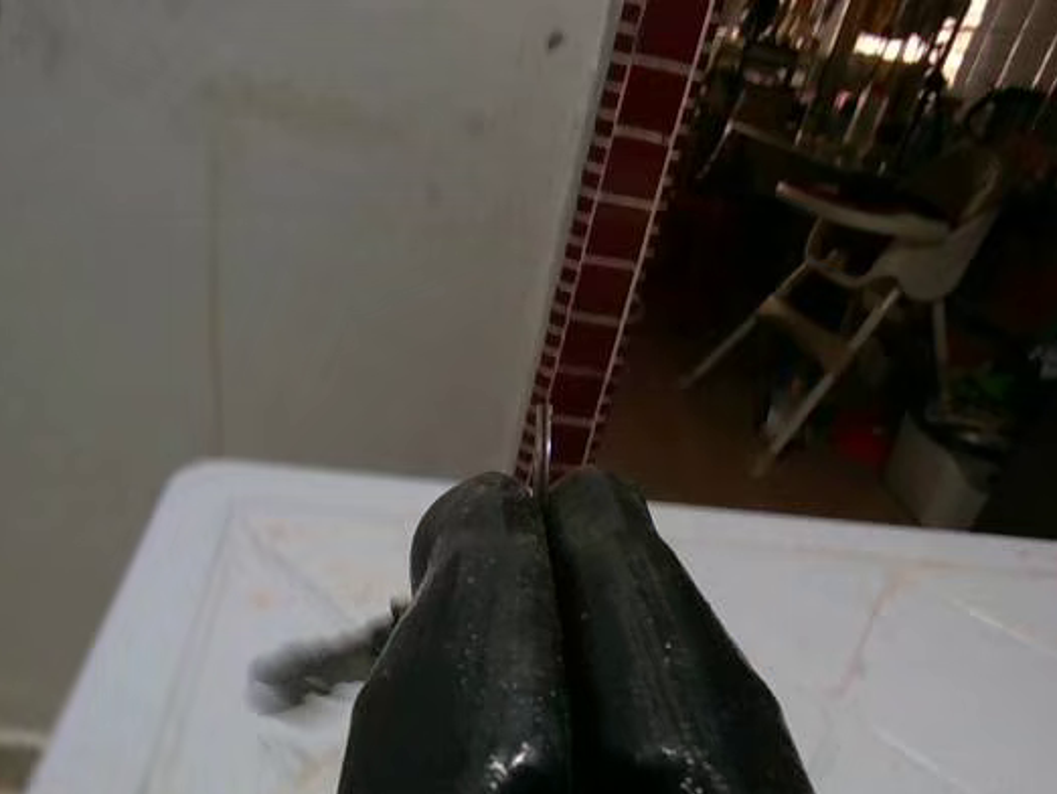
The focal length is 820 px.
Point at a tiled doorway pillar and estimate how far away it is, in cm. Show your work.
Pixel: (648, 92)
Edge pixels: (570, 227), (651, 246)
Size in pixels = √((651 - 570)² + (246 - 227)²) = 83 px
Physical size ≈ 7.1 cm
Depth = focal length × physical size / size in pixels = 820 × 7.1 / 83 = 70.1 cm
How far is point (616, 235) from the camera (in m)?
0.695
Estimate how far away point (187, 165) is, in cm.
68.9
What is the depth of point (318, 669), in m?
0.261
